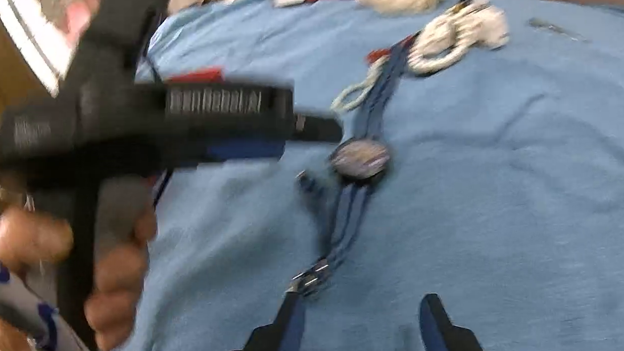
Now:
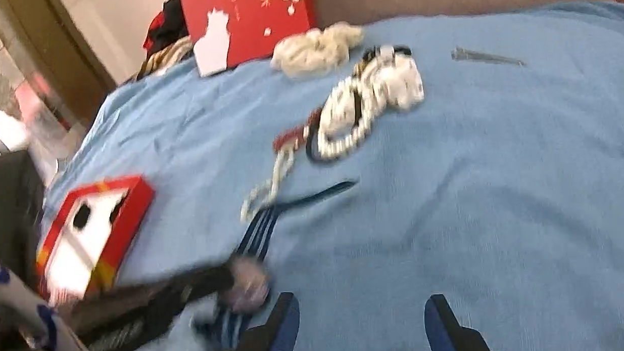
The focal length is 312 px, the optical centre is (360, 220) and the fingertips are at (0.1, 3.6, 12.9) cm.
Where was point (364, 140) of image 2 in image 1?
[455, 63]
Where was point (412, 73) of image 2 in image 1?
[502, 20]
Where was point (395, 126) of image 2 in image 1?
[482, 58]
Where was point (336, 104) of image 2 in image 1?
[435, 31]
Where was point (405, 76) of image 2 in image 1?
[497, 21]
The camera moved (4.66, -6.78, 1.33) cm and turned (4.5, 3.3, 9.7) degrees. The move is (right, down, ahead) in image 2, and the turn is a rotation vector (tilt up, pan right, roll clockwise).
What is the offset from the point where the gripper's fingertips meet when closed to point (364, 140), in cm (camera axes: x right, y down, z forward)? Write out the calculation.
In image 1: (455, 63)
Lens distortion: too large to triangulate
Estimated depth ≈ 25.5 cm
Right of the camera ≈ 0.3 cm
Down from the camera ≈ -6.7 cm
From the fingertips = (right, down, depth) − fingertips = (0.3, -6.7, 25.5) − (0.1, 3.6, 12.9) = (0.2, -10.3, 12.6) cm
Between the fingers? no
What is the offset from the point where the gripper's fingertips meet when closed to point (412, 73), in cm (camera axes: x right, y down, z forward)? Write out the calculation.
In image 1: (502, 20)
Lens distortion: too large to triangulate
Estimated depth ≈ 24.6 cm
Right of the camera ≈ 4.4 cm
Down from the camera ≈ -12.7 cm
From the fingertips = (right, down, depth) − fingertips = (4.4, -12.7, 24.6) − (0.1, 3.6, 12.9) = (4.3, -16.3, 11.7) cm
Between the fingers? no
